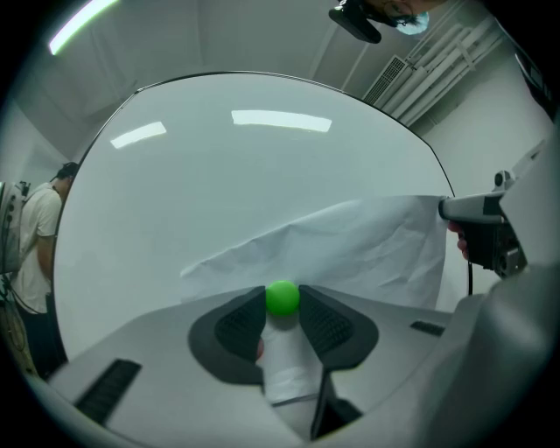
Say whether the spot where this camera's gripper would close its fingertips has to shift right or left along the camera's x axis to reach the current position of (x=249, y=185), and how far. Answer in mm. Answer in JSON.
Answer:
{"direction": "left", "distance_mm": 40}

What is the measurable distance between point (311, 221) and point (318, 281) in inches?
2.34

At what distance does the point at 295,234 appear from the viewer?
0.13 metres

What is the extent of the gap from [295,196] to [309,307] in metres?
0.10

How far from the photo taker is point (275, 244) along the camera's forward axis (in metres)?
0.12

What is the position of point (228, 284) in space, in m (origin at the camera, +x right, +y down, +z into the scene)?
(-0.050, 0.058, 0.112)

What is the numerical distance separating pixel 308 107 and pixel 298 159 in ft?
0.49

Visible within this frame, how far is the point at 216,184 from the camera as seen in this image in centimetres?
12.4

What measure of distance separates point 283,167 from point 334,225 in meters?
0.08

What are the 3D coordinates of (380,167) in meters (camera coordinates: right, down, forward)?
(0.161, -0.092, 0.179)

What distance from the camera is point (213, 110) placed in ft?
0.50

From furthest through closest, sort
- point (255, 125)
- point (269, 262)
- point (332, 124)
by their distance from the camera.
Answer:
point (332, 124)
point (255, 125)
point (269, 262)

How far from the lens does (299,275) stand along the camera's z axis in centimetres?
11.9

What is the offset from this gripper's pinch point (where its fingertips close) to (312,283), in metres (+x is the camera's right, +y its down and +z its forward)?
(0.021, 0.004, 0.008)

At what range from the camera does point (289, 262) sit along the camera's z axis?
0.12m

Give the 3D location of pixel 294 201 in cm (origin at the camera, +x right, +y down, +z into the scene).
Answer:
(1.2, -2.2, 12.9)

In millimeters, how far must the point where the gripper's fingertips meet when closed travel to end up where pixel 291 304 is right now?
17

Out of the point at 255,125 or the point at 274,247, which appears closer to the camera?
the point at 274,247

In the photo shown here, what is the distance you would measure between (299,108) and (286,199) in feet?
0.61

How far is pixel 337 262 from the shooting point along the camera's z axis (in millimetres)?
124

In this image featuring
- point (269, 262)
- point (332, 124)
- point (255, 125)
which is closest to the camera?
point (269, 262)

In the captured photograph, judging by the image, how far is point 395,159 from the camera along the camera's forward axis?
8.02 inches

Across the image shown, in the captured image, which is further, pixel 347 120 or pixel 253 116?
pixel 347 120

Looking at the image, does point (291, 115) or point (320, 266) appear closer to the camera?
point (320, 266)

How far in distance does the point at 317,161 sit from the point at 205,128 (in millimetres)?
155

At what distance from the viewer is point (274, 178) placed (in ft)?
0.44
